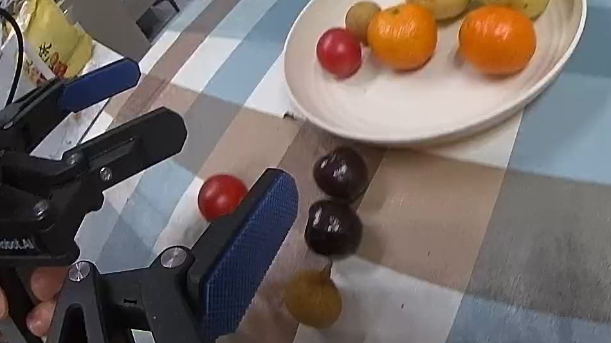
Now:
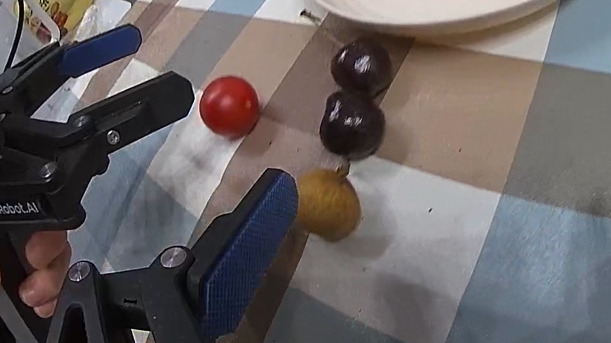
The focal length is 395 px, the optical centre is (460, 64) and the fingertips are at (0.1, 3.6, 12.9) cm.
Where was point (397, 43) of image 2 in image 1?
[372, 150]
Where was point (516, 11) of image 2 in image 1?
[481, 124]
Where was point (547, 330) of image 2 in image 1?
out of view
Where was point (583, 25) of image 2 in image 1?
[547, 128]
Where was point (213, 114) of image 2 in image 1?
[210, 208]
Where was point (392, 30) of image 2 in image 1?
[366, 142]
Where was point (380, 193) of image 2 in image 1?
[359, 290]
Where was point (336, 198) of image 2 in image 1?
[320, 298]
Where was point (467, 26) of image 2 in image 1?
[433, 139]
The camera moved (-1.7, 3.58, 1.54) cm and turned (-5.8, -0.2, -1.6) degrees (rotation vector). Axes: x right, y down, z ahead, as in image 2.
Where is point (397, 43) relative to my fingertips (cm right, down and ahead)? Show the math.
Same point in image 1: (372, 150)
Lens distortion: small
Corrected for the turn = (372, 150) rotated by (5.8, 0.2, 1.6) degrees = (373, 106)
Disparity in y = 106 − 43 = 63 px
Pixels from centre = 106 − 64 = 42 px
Depth = (focal length × move down − pixels from centre × move ahead) ÷ disparity = (395 × 3.58 − 42 × 1.54) ÷ 63 = (1414.1 − 64.68) ÷ 63 = 1349.42 ÷ 63 = 21.4 cm
Right of the camera = (x − centre x) × depth ÷ focal length = (397 − 460) × 21.4 ÷ 395 = -3.4 cm
Down from the camera = (y − centre y) × depth ÷ focal length = (43 − 64) × 21.4 ÷ 395 = -1.1 cm
Offset = (right, down, depth) − fingertips = (-3.4, -1.1, 21.4) − (0.1, 3.6, 12.9) = (-3.5, -4.7, 8.5) cm
Between the fingers? no
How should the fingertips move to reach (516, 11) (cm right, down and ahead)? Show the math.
Same point in image 1: (481, 124)
Lens distortion: small
Corrected for the turn = (481, 124) rotated by (5.8, 0.2, 1.6) degrees = (481, 84)
Disparity in y = 84 − 11 = 73 px
Pixels from centre = 84 − 64 = 20 px
Depth = (focal length × move down − pixels from centre × move ahead) ÷ disparity = (395 × 3.58 − 20 × 1.54) ÷ 73 = (1414.1 − 30.8) ÷ 73 = 1383.3 ÷ 73 = 18.9 cm
Right of the camera = (x − centre x) × depth ÷ focal length = (516 − 460) × 18.9 ÷ 395 = 2.7 cm
Down from the camera = (y − centre y) × depth ÷ focal length = (11 − 64) × 18.9 ÷ 395 = -2.5 cm
Offset = (right, down, depth) − fingertips = (2.7, -2.5, 18.9) − (0.1, 3.6, 12.9) = (2.6, -6.1, 6.0) cm
Between the fingers? no
